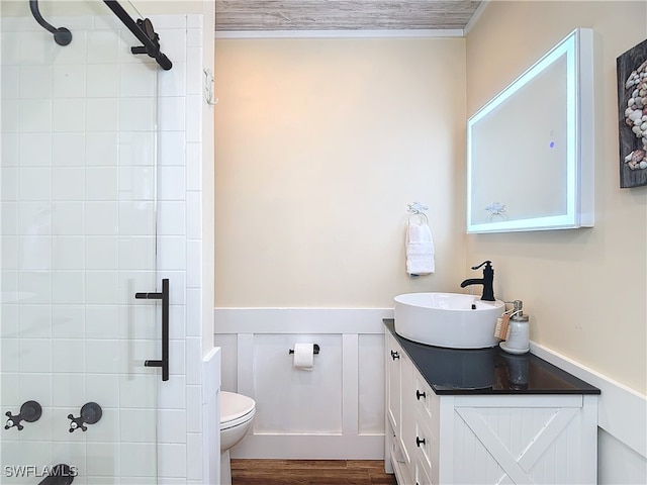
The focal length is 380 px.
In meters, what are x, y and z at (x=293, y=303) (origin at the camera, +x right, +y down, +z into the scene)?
(-0.18, 0.36, 2.29)

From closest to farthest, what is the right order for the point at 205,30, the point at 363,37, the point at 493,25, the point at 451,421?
the point at 451,421 < the point at 205,30 < the point at 493,25 < the point at 363,37

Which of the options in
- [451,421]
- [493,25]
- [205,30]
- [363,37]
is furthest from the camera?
[363,37]

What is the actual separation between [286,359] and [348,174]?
1.16m

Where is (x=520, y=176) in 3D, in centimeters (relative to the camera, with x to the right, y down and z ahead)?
(81, -27, 159)

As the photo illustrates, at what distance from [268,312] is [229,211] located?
2.11 ft

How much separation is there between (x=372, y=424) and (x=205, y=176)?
1.74m

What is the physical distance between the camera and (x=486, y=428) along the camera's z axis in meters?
1.16

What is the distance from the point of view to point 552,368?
4.42ft

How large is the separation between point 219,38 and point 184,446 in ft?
7.04

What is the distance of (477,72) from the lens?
2121mm

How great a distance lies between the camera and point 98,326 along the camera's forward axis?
126 cm

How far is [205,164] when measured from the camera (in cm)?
143

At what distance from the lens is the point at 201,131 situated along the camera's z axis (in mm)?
1370

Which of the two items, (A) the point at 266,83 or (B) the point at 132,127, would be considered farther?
(A) the point at 266,83

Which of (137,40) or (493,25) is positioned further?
(493,25)

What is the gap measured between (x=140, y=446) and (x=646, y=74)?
1.87 metres

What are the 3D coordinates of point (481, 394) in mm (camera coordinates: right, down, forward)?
(471, 453, 1144)

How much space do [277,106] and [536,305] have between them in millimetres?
1713

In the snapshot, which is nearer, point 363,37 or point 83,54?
point 83,54

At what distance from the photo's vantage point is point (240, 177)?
229 centimetres

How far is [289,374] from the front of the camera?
2.28 m

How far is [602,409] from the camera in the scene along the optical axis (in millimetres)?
1131
